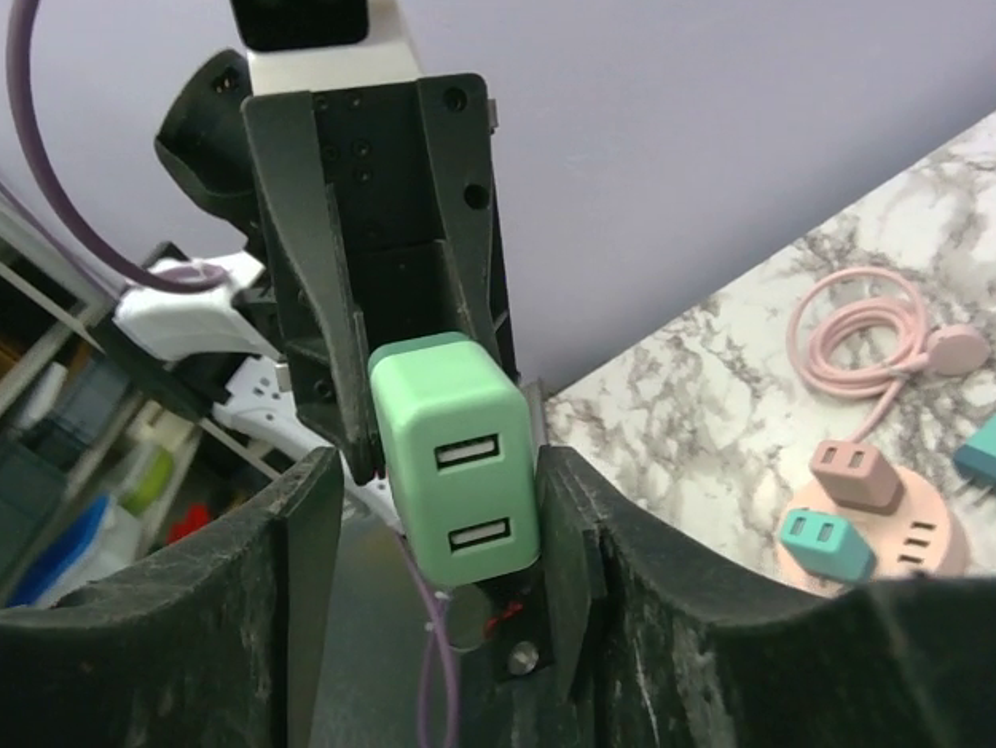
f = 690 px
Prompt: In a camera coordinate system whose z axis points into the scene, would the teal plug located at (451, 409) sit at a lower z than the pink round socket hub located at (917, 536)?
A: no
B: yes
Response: B

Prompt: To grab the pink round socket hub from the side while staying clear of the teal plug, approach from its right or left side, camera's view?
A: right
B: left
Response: A

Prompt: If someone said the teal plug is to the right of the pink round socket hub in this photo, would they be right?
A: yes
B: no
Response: B

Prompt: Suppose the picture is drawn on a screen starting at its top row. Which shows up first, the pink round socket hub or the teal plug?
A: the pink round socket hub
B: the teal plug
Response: B

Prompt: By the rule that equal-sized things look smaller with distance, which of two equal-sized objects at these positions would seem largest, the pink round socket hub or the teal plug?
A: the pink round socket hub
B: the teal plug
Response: B

